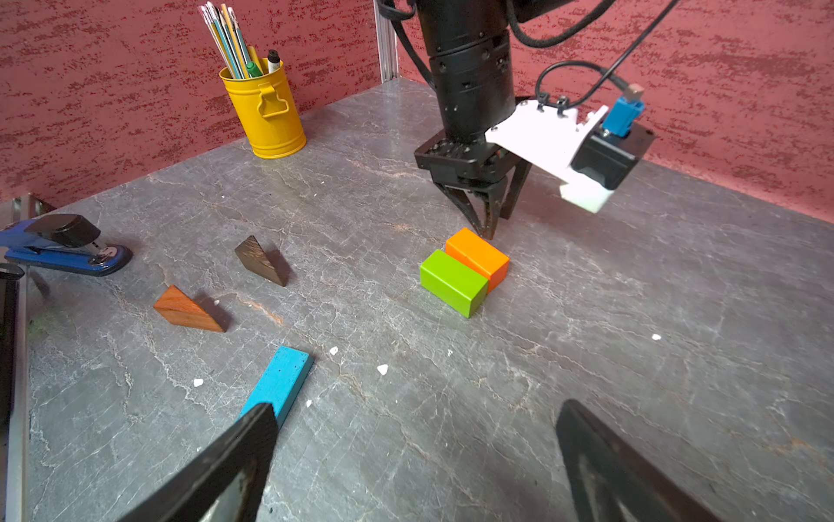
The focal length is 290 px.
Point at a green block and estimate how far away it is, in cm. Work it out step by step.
Pixel: (450, 279)
Edges: (440, 298), (464, 265)
Apparent size = sqrt((464 - 440)^2 + (298 - 265)^2) = 41 px
Real size ≈ 3.8 cm
Distance = focal length * real size / apparent size = 290 * 3.8 / 41 = 26.9 cm
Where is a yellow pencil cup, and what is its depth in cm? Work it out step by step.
Pixel: (262, 96)
Edges: (238, 117), (293, 100)
Apparent size = sqrt((293 - 238)^2 + (117 - 100)^2) = 58 px
Real size ≈ 8.7 cm
Distance = focal length * real size / apparent size = 290 * 8.7 / 58 = 43.5 cm
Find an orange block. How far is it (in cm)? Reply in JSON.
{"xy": [467, 247], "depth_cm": 29.7}
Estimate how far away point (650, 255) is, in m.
0.319
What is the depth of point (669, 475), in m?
0.195
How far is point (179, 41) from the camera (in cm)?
49.1
